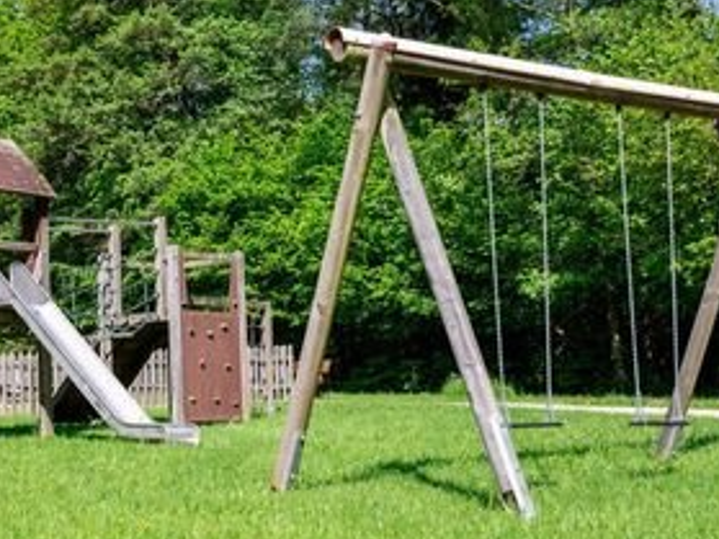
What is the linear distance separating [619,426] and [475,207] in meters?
13.8

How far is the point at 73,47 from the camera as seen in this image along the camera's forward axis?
120 feet

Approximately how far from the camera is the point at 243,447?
12.2 metres

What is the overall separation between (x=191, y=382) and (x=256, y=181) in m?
15.5

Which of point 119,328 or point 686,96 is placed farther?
point 119,328

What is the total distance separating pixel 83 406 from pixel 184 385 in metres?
2.51

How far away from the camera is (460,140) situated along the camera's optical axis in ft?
94.0

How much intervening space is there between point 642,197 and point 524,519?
1775 centimetres

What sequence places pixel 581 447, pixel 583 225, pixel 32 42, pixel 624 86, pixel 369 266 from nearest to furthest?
pixel 624 86
pixel 581 447
pixel 583 225
pixel 369 266
pixel 32 42

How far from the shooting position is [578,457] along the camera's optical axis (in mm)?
9910

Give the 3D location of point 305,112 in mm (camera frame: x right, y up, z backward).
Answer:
(-1669, 4760, -35573)

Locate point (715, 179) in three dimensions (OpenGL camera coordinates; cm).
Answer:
(664, 166, -2229)

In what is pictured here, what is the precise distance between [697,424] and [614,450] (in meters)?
3.22

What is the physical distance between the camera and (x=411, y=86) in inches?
1374

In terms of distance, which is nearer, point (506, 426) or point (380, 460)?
point (506, 426)

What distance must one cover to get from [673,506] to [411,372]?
77.4ft

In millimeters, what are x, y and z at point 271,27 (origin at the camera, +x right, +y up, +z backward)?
(-2665, 7272, -35335)

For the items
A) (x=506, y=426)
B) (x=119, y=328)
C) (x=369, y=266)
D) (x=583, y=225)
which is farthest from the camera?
(x=369, y=266)

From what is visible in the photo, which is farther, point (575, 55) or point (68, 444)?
point (575, 55)

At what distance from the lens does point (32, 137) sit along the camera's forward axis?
114 feet

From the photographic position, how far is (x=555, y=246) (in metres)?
26.0

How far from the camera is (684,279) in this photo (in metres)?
23.3

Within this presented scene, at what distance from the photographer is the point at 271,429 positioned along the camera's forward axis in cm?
1519
